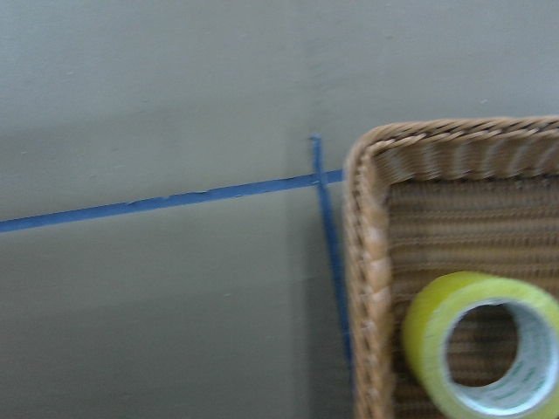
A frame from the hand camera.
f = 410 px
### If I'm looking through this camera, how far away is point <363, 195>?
27.9 centimeters

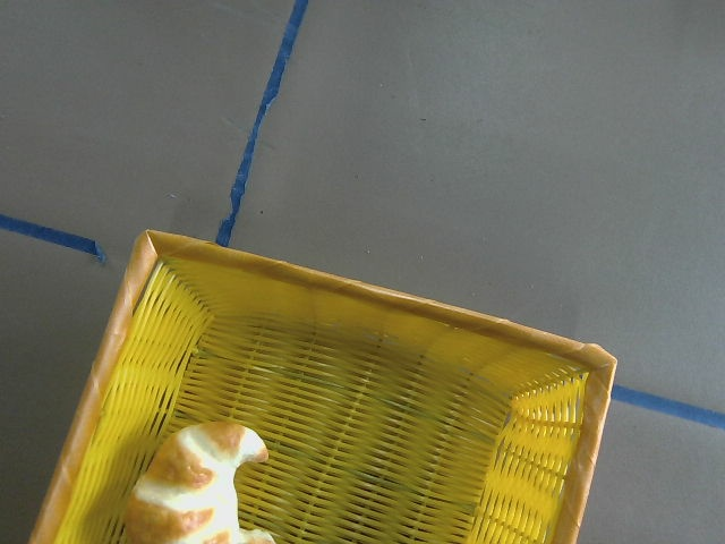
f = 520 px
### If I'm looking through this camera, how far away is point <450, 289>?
37.0 centimeters

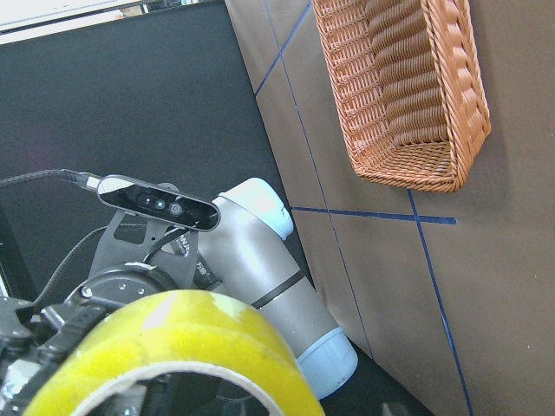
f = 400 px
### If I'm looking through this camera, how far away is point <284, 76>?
98.9 centimeters

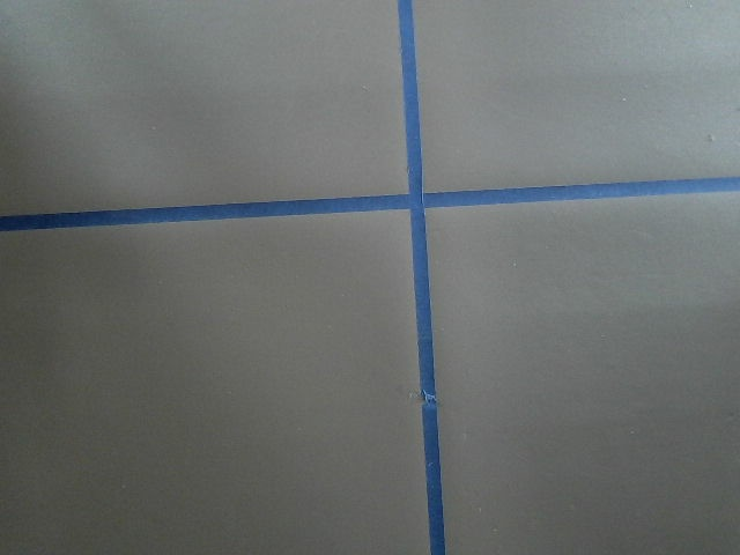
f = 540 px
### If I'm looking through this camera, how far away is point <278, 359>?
36.1 centimeters

